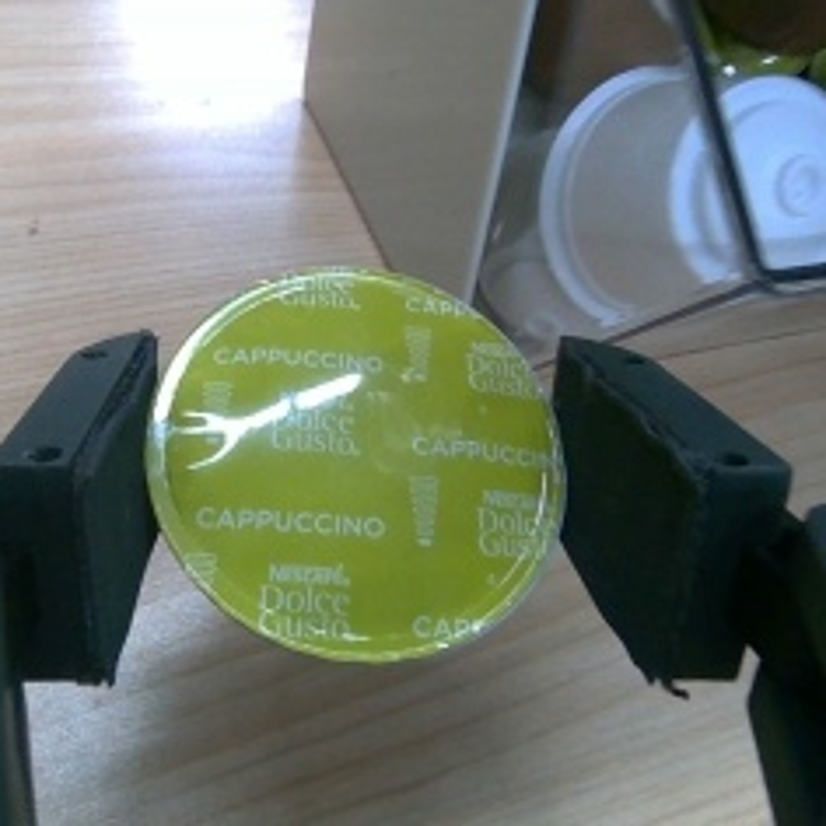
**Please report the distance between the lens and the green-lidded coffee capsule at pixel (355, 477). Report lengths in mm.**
85 mm

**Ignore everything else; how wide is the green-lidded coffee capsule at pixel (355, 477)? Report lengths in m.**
0.048 m

